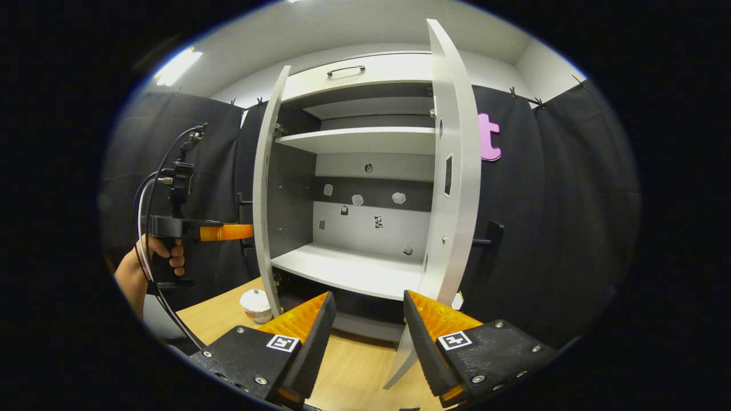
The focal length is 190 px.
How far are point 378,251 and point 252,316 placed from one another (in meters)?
0.39

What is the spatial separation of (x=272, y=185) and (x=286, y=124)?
195 millimetres

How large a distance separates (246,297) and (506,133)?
85.5 cm

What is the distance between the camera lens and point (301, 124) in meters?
0.46

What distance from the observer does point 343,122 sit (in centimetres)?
51.2

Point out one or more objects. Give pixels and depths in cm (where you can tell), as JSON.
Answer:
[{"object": "paper cup", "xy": [255, 304]}, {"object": "shoe cabinet", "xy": [365, 171], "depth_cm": 50.1}, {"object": "wooden table", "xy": [342, 371]}]

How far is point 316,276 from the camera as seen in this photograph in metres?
0.36

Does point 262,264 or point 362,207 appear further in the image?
point 362,207

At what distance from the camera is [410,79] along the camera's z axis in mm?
270

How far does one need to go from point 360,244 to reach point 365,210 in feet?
0.38

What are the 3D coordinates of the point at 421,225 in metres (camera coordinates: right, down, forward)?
(0.147, 0.049, 0.478)

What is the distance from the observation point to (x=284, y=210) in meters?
0.46

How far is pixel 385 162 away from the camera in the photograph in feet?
1.58

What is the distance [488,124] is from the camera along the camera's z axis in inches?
16.87

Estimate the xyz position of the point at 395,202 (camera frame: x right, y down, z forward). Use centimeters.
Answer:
(7.7, -2.3, 48.9)

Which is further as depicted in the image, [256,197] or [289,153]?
[289,153]

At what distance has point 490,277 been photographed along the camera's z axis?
0.45m

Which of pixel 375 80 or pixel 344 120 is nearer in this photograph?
pixel 375 80
